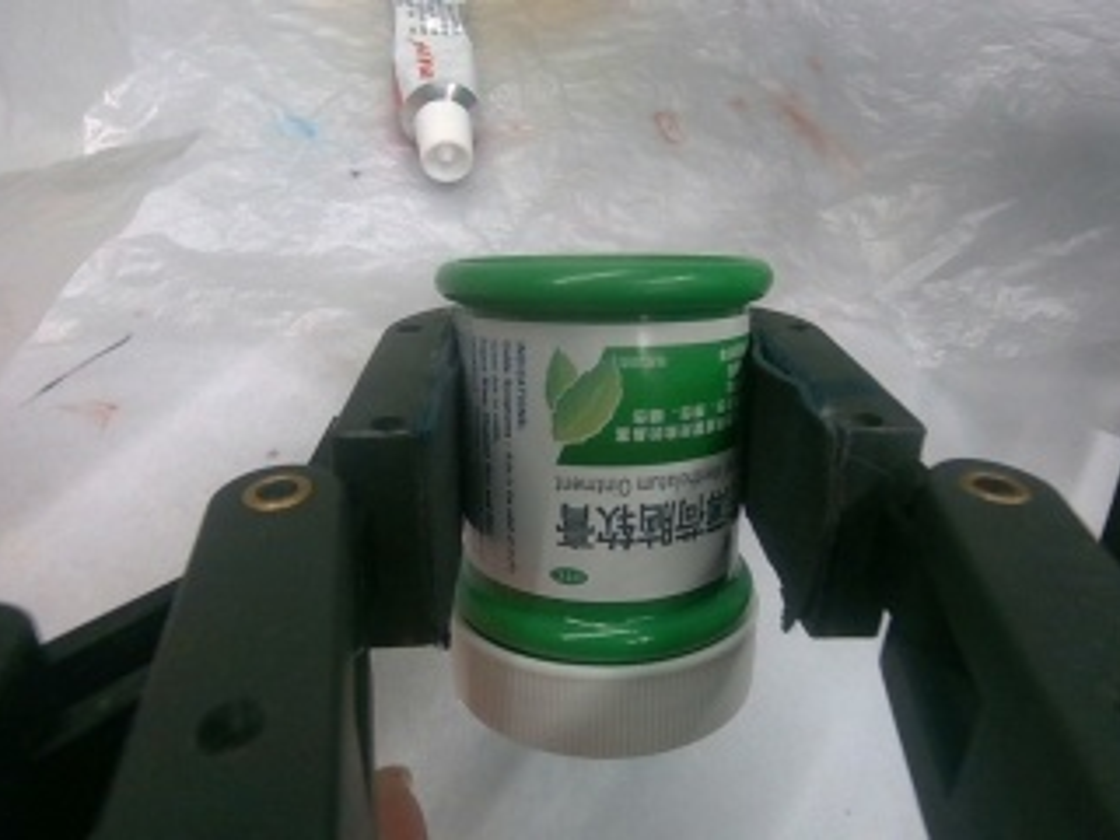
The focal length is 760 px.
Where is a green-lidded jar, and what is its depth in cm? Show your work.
Position in the image: (603, 586)
Opposite edges: (603, 257), (603, 754)
Apparent size = 754 - 257 = 497 px
Actual size ≈ 5.3 cm
Distance from the camera = focal length · actual size / apparent size = 760 · 5.3 / 497 = 8.1 cm
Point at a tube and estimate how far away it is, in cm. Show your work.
Position in the image: (428, 47)
Opposite edges: (400, 91), (474, 91)
Apparent size = 474 - 400 = 74 px
Actual size ≈ 1.9 cm
Distance from the camera = focal length · actual size / apparent size = 760 · 1.9 / 74 = 19.5 cm
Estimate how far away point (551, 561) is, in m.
0.08
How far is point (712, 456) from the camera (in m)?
0.08
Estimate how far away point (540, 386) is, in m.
0.07
